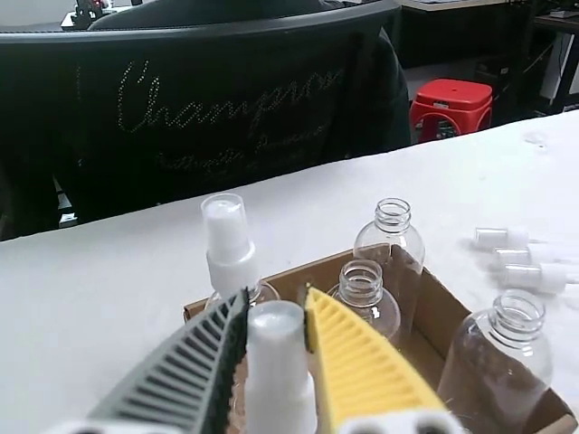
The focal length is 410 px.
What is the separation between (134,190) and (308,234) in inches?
10.82

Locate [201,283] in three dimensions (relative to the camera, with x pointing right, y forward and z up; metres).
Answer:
(-0.082, 0.384, -0.059)

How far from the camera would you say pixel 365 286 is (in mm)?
209

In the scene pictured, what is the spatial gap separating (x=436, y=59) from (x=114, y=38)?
2.223 m

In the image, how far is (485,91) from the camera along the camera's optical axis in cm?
172.4

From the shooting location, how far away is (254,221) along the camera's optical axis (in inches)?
18.68

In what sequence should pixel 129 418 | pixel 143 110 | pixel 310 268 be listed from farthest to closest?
pixel 143 110 → pixel 310 268 → pixel 129 418

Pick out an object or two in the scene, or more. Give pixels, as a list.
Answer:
- open clear plastic bottles (365, 303)

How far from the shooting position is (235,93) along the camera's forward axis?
499mm

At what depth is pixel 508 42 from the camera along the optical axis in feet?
7.414

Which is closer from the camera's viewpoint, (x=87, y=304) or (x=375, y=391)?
(x=375, y=391)

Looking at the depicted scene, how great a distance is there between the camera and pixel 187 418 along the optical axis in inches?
3.15

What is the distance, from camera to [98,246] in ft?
1.469

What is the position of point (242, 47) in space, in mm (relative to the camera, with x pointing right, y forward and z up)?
(-50, 444, 187)

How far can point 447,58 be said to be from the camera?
7.454 ft

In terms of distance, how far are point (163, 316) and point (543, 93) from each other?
244.3cm

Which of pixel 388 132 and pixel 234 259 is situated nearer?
pixel 234 259

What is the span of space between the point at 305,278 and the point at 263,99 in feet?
0.932
